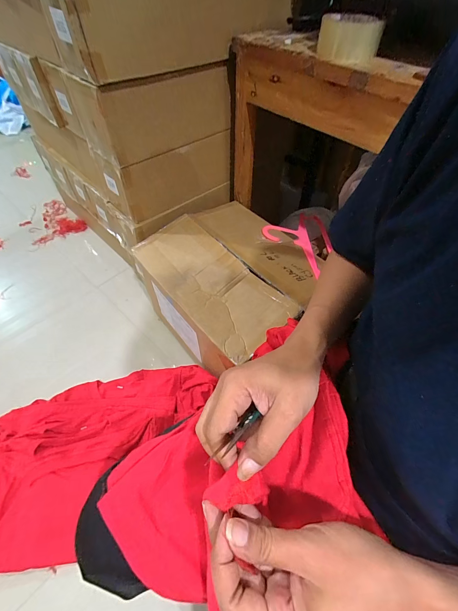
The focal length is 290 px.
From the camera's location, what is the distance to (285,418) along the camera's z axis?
24.0 centimetres

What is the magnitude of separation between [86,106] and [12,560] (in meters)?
0.879

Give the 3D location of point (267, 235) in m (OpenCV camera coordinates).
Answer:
(0.099, -0.180, 0.737)

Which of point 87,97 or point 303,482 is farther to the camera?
point 87,97

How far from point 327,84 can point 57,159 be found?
872 mm

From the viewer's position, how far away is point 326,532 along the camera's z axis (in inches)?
8.36

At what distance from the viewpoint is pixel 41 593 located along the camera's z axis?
0.527 metres

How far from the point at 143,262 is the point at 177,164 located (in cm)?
25.1

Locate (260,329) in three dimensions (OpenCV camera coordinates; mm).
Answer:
(63, 47, 565)

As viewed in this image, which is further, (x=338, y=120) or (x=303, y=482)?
(x=338, y=120)

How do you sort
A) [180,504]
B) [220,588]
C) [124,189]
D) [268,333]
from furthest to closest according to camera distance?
[124,189] > [268,333] > [180,504] > [220,588]

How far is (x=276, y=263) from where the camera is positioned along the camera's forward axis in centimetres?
67.6

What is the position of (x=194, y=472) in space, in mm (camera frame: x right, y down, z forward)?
(-43, 211, 362)

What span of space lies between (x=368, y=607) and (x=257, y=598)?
2.77 inches

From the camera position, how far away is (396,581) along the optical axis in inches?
7.56

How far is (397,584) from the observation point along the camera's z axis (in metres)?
0.191

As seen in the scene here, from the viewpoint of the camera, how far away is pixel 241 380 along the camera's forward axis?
0.254 m

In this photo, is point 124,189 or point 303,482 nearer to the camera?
point 303,482

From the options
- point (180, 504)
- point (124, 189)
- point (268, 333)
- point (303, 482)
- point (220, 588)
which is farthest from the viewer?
point (124, 189)

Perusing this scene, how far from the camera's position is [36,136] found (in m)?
0.938

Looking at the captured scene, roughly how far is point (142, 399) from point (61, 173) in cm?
78.8

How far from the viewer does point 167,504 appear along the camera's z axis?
35.4 cm

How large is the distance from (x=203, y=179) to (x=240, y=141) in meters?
0.148
